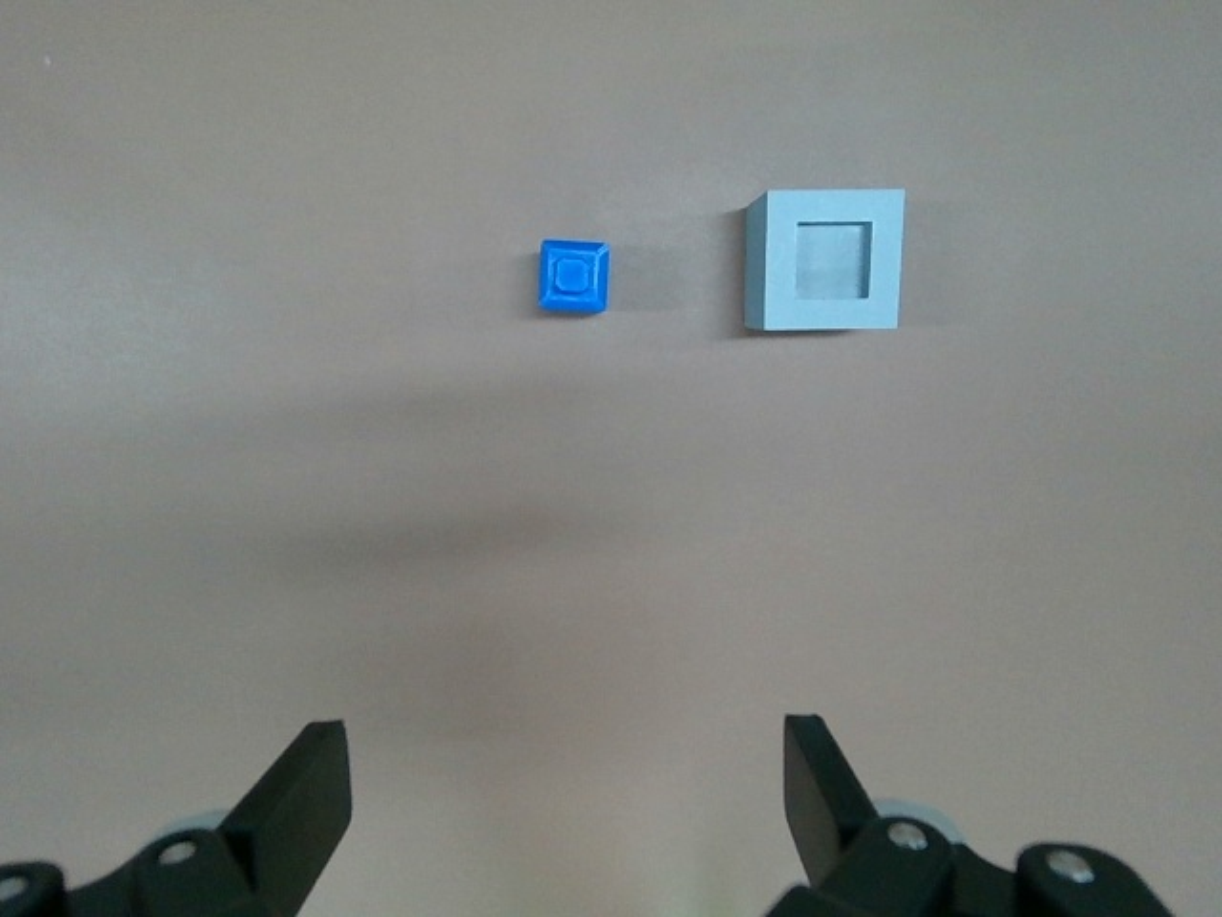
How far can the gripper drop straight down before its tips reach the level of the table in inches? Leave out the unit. 17.2
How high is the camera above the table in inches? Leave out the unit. 22.8
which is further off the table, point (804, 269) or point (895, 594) point (804, 269)
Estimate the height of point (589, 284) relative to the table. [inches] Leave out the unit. 2.6
